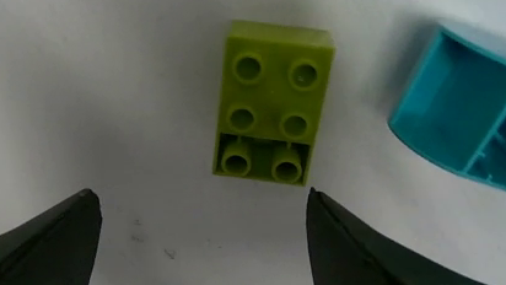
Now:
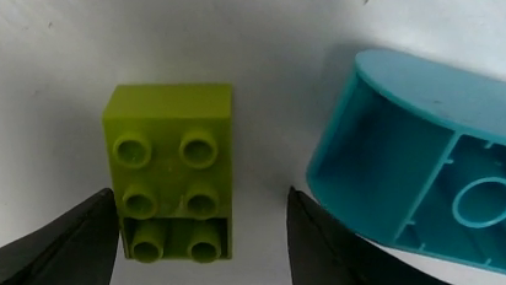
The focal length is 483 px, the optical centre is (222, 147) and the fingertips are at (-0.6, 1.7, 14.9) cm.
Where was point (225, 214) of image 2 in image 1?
[309, 141]
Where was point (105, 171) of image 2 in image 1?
[210, 91]
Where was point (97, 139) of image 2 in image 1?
[201, 67]
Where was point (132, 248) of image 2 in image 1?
[222, 162]
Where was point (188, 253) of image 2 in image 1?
[272, 172]
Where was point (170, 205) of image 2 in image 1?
[267, 123]
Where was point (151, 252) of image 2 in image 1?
[240, 165]
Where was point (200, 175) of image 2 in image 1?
[300, 98]
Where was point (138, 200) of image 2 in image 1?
[240, 115]
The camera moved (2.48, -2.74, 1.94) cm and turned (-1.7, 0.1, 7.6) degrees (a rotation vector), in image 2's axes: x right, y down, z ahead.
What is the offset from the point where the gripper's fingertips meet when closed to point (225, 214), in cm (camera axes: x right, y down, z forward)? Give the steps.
Same point in image 1: (309, 141)
Lens distortion: small
Without the rotation = (309, 141) rotated by (1.7, -0.1, -7.6) degrees = (306, 115)
Disparity in y = 115 - 214 = -99 px
Pixels from centre = 115 - 147 = -32 px
Depth = (focal length * move down - pixels from centre * move ahead) / disparity = (483 * (-2.74) - (-32) * 1.94) / (-99) = (-1323.42 - (-62.08)) / (-99) = -1261.34 / (-99) = 12.7 cm
Right of the camera = (x - centre x) * depth / focal length = (225 - 222) * 12.7 / 483 = 0.1 cm
Down from the camera = (y - centre y) * depth / focal length = (214 - 147) * 12.7 / 483 = 1.8 cm
Offset = (right, down, depth) - fingertips = (0.1, 1.8, 12.7) - (-0.6, 1.7, 14.9) = (0.7, 0.1, -2.2) cm
Would closing now pinch that exact spot? maybe
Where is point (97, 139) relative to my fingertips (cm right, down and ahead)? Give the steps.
Same point in image 1: (201, 67)
Lens distortion: small
Without the rotation = (201, 67) rotated by (1.7, -0.1, -7.6) degrees = (189, 56)
Disparity in x = 189 - 97 = 92 px
Pixels from centre = 189 - 222 = -33 px
Depth = (focal length * move right - pixels from centre * move ahead) / disparity = (483 * 2.48 - (-33) * 1.94) / 92 = (1197.84 - (-64.02)) / 92 = 1261.86 / 92 = 13.7 cm
Right of the camera = (x - centre x) * depth / focal length = (97 - 222) * 13.7 / 483 = -3.5 cm
Down from the camera = (y - centre y) * depth / focal length = (139 - 147) * 13.7 / 483 = -0.2 cm
Offset = (right, down, depth) - fingertips = (-3.5, -0.2, 13.7) - (-0.6, 1.7, 14.9) = (-2.9, -1.9, -1.2) cm
Would closing now pinch that exact spot? no
